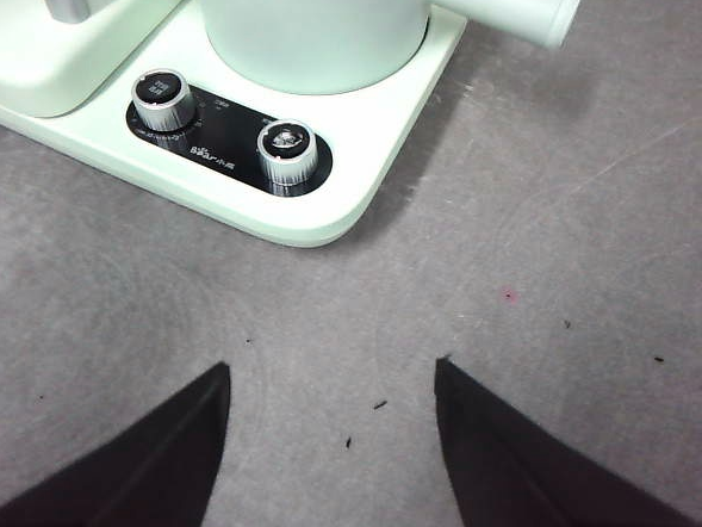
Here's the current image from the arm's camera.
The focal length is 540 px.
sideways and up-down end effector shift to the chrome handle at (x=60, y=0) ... Left by 15.7 cm / up by 9.4 cm.
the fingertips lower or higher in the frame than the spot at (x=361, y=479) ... Higher.
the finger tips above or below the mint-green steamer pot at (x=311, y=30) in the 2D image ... Below.
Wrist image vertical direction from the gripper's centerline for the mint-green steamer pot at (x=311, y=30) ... Up.
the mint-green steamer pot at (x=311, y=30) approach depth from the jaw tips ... 21.8 cm.
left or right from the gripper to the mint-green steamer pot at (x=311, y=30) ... Left.
